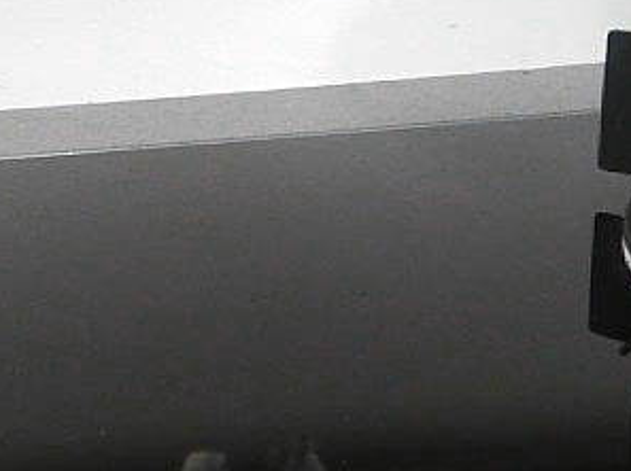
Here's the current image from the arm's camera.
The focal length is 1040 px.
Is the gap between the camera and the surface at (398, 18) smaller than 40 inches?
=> yes
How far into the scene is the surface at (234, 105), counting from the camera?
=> 20.8 inches
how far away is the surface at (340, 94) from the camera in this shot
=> 21.1 inches
